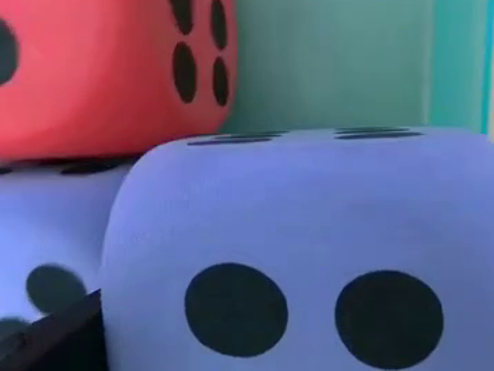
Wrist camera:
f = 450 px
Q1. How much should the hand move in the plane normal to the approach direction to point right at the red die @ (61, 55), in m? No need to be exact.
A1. Move 0.06m to the left and 0.05m up.

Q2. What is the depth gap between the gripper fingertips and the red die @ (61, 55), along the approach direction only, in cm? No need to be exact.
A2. Roughly 2cm ahead of the tips.

